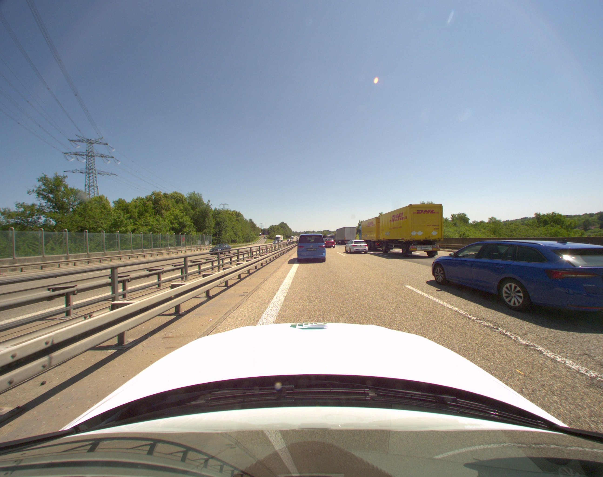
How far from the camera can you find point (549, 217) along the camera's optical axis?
241 feet

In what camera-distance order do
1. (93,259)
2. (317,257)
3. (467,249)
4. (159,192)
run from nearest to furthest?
1. (467,249)
2. (317,257)
3. (93,259)
4. (159,192)

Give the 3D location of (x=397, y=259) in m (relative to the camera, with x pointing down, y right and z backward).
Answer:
(1.60, 6.57, -16.15)

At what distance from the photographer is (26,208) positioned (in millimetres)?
38290

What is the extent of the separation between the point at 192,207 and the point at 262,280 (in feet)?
181

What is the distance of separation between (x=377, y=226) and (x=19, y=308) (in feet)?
84.3

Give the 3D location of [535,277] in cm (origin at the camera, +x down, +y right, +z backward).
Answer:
(75, 436, -427)

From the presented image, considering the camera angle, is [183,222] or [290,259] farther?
[183,222]

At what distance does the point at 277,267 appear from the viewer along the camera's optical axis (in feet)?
39.5

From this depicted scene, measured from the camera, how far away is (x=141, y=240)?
32.5 metres

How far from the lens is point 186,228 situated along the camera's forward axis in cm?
4887

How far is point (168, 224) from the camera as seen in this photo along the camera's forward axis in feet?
143

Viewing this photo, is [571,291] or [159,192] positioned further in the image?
[159,192]

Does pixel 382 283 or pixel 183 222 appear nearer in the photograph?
pixel 382 283

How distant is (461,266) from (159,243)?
41.1 meters

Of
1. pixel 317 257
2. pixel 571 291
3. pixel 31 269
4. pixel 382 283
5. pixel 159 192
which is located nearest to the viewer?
pixel 571 291

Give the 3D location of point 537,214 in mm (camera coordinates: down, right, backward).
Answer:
(-7523, 76858, -74656)

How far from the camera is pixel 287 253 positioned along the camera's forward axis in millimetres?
24308

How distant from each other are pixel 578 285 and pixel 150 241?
41677mm

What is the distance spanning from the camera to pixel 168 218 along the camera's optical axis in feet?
163

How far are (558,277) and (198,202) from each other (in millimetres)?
60178

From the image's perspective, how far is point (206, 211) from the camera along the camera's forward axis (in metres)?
56.4

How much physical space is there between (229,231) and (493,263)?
80.9m
